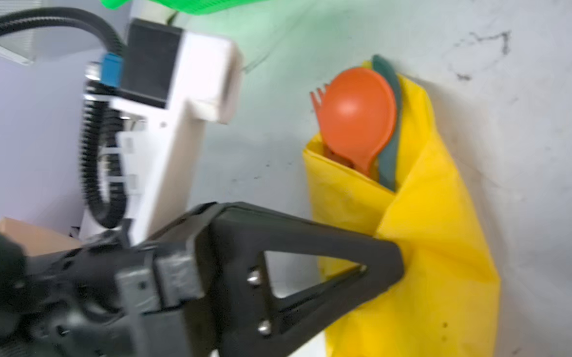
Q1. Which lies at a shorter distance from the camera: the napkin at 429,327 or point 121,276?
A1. Point 121,276.

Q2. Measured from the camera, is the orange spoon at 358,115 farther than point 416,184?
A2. Yes.

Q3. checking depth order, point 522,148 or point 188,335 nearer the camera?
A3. Point 188,335.

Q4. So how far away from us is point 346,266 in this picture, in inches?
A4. 6.4 inches.

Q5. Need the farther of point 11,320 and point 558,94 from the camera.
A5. Point 558,94.

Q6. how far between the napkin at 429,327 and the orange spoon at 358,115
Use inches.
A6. 3.8 inches.

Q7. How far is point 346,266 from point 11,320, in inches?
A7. 5.8 inches.

